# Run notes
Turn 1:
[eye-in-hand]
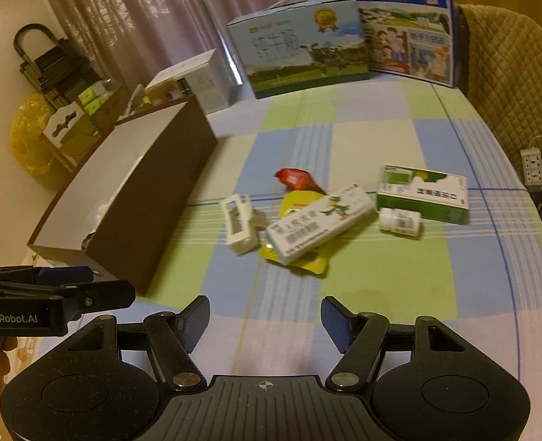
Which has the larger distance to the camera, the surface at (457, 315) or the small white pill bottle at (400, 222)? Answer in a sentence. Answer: That's the small white pill bottle at (400, 222).
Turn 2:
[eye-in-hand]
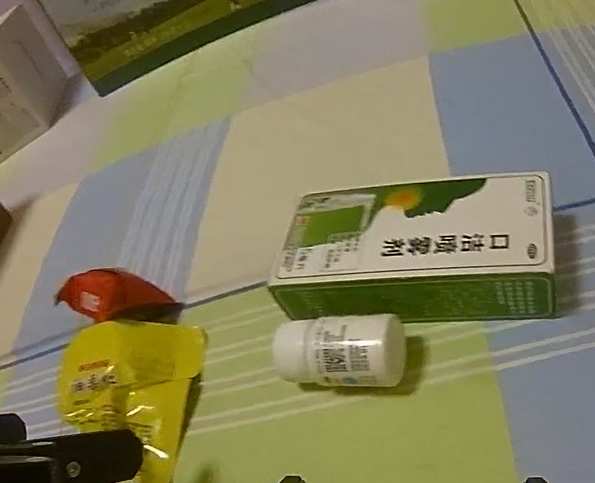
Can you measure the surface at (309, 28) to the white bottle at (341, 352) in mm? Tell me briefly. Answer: Estimated: 349 mm.
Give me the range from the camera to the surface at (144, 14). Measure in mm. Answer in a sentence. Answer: The surface at (144, 14) sits about 500 mm away.
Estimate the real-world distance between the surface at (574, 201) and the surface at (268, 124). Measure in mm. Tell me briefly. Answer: Best guess: 210 mm.
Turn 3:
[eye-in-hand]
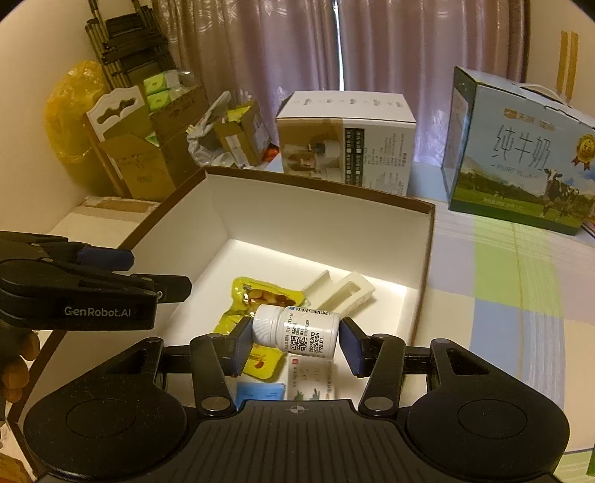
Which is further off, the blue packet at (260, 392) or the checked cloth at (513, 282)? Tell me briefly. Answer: Farther: the checked cloth
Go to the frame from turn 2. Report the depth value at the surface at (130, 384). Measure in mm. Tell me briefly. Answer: Depth: 243 mm.
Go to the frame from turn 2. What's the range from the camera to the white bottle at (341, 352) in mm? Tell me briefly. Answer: Roughly 196 mm.
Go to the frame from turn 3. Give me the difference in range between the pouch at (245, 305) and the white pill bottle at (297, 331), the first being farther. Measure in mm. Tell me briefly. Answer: Approximately 150 mm.
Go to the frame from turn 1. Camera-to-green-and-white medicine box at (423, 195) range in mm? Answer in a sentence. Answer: I'd estimate 271 mm.
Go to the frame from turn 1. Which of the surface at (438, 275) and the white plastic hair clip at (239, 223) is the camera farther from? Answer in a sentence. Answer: The white plastic hair clip at (239, 223) is further away.
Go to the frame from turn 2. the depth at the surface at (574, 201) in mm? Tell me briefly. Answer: About 232 mm.
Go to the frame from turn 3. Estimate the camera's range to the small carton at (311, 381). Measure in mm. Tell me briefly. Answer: 209 mm or so.
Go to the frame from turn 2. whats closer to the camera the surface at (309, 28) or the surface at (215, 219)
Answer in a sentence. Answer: The surface at (215, 219) is closer.
